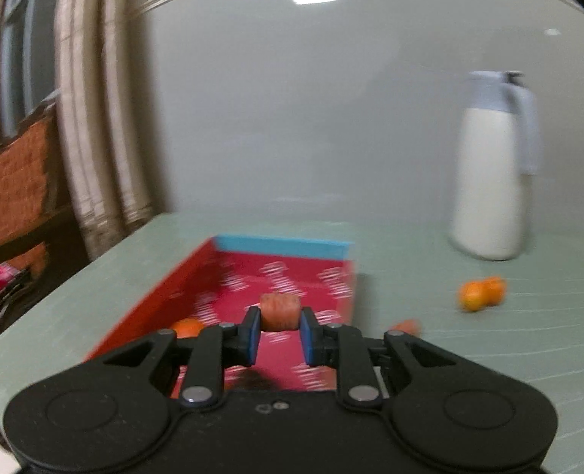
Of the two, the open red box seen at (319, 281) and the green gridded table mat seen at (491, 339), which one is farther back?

the open red box

